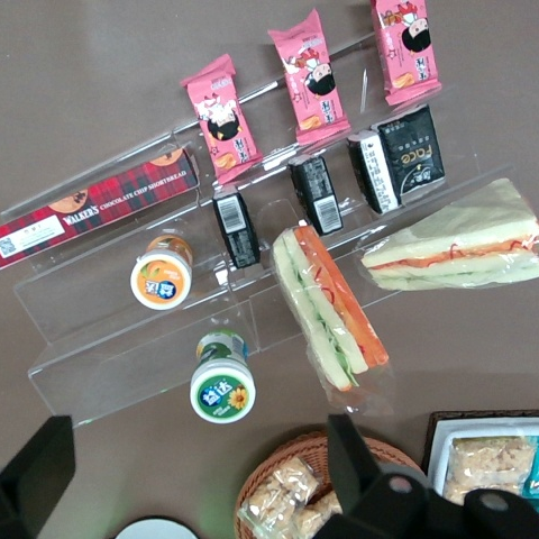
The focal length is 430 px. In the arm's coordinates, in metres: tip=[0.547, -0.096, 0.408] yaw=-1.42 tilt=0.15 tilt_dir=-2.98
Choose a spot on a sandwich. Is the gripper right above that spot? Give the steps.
Sandwich: at (485, 240)
Going straight down, the gripper lands at: (223, 222)
Error right in the picture ≈ 0.204 m
Error up in the picture ≈ 0.021 m (measured parallel to the ground, though from here the point appears below the landing spot)
Picture right, in the arm's axes = (cos(yaw), sin(yaw)) = (cos(-1.42), sin(-1.42)) = (0.150, -0.989)
Picture up, in the arm's axes = (-sin(yaw), cos(yaw)) = (0.989, 0.150)
Move = error right · picture right + error up · picture up = 0.204 · (0.150, -0.989) + 0.021 · (0.989, 0.150) = (0.051, -0.199) m
New position = tip + move = (0.547, -0.096) + (0.051, -0.199) = (0.598, -0.295) m
Length of the move = √(0.051² + (-0.199)²) = 0.205 m
Lined up (within 0.02 m)? 0.205 ≥ 0.02, so no
